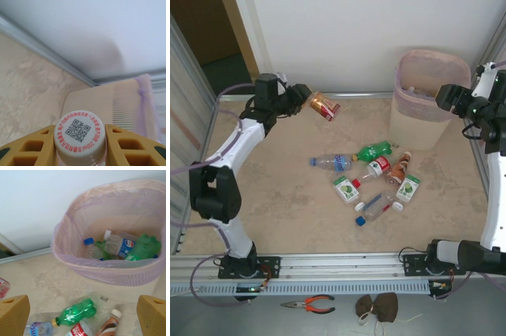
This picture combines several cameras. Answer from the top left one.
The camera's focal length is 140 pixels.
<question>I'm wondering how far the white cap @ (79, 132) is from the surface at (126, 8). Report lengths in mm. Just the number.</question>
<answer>411</answer>
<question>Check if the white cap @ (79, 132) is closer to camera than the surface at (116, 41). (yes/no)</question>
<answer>Yes</answer>
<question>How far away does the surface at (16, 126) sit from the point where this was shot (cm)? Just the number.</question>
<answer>33.5</answer>
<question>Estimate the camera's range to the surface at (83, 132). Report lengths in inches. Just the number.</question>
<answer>2.9</answer>
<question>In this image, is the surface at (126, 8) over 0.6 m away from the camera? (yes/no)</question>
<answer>No</answer>
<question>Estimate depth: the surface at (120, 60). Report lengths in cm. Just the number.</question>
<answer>66.2</answer>
